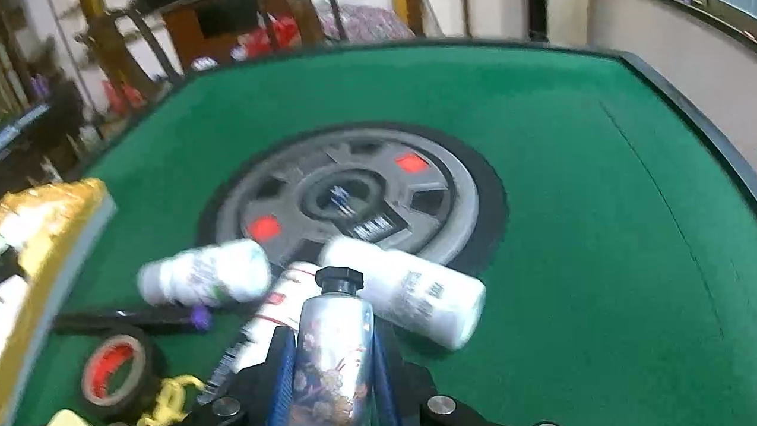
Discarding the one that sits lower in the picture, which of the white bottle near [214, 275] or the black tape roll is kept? The white bottle
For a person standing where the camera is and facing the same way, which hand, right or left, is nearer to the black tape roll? Left
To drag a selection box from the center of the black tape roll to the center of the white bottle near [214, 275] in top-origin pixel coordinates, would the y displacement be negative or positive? Negative
